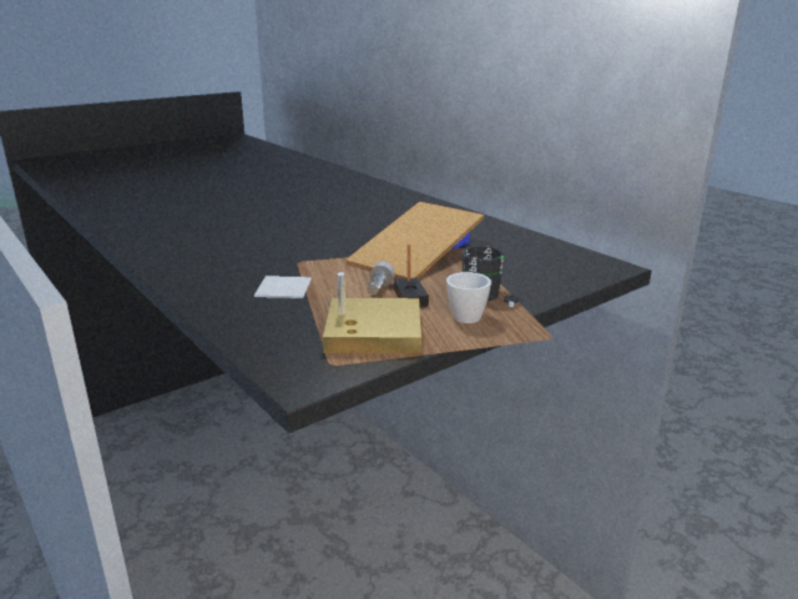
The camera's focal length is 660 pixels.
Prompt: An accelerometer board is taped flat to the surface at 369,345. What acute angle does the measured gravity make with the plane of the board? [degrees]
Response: 0 deg

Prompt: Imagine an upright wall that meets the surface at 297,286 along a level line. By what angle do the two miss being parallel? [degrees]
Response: 90 deg

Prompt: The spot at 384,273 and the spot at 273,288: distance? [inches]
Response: 7.1 in

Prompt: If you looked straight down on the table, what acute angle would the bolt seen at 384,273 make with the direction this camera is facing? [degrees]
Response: 13 deg

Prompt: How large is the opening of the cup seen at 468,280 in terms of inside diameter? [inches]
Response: 2.3 in

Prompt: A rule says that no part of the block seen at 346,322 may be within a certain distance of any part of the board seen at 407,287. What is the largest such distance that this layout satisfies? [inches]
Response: 0.5 in

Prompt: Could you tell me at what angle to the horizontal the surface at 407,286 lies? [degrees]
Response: 1 deg

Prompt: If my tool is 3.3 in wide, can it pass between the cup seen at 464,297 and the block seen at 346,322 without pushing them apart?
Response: no

